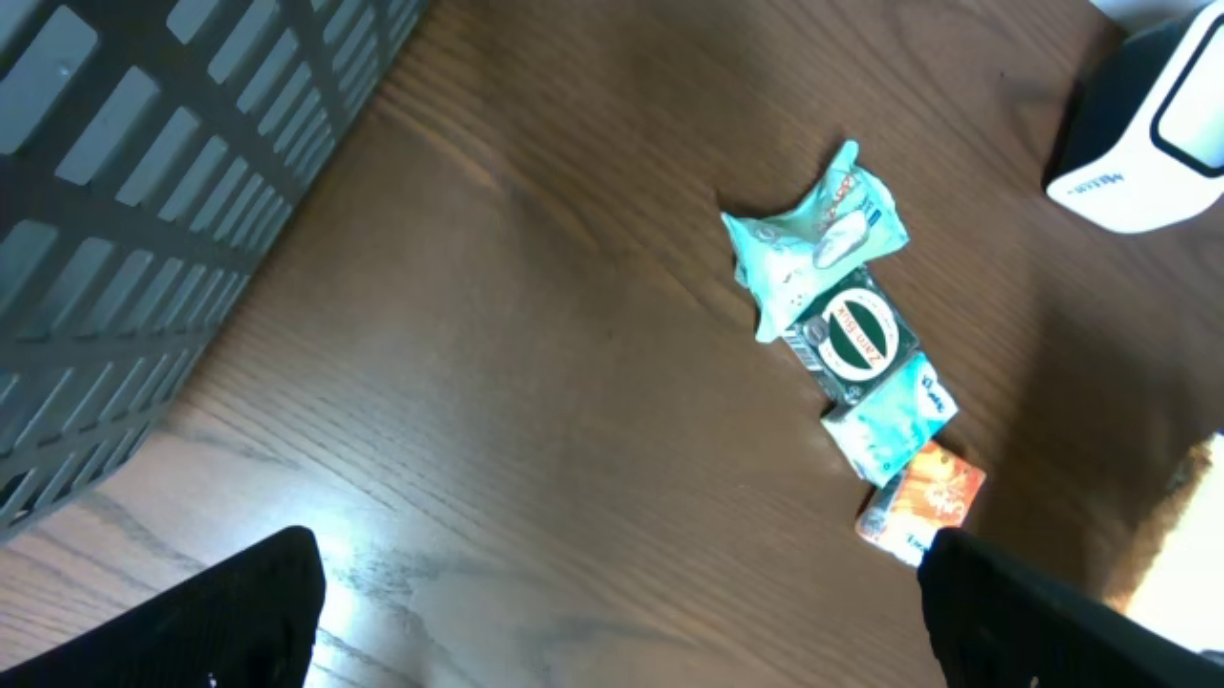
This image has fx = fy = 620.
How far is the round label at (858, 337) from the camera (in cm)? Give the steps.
Actual size ≈ 5.6 cm
Edges: (858, 289), (858, 381)
Size in the image = 381 - 289 = 92 px
Depth = focal length * actual size / size in the image = 620 * 5.6 / 92 = 37.7 cm
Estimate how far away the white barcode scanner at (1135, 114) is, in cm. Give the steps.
Actual size ≈ 13.0 cm
Edges: (1135, 37), (1135, 232)
Size in the image = 232 - 37 = 195 px
Depth = focal length * actual size / size in the image = 620 * 13.0 / 195 = 41.3 cm
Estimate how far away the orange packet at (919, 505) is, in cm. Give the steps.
Actual size ≈ 7.6 cm
Edges: (878, 545), (965, 462)
Size in the image = sqrt((965 - 878)^2 + (545 - 462)^2) = 120 px
Depth = focal length * actual size / size in the image = 620 * 7.6 / 120 = 39.3 cm
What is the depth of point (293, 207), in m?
0.309
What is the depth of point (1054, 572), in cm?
44.1
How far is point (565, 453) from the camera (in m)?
0.358
